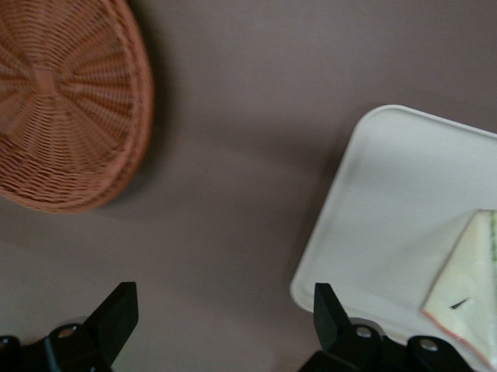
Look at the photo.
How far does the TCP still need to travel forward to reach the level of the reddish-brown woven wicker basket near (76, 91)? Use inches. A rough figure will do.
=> Approximately 8 in
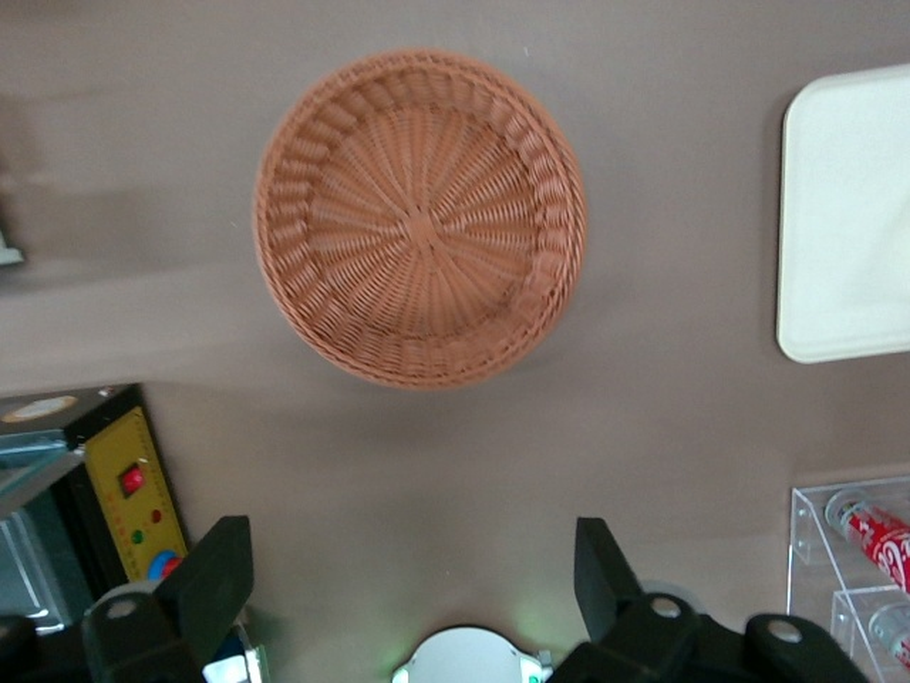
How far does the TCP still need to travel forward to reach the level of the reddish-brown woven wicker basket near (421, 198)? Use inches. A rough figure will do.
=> Approximately 15 in
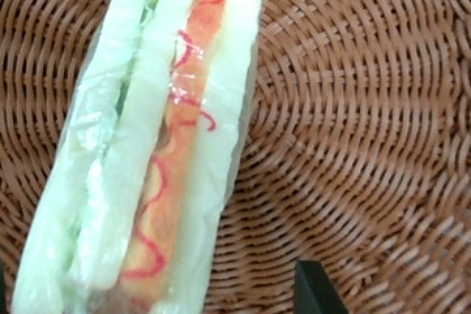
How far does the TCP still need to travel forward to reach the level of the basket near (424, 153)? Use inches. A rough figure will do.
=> Approximately 3 in
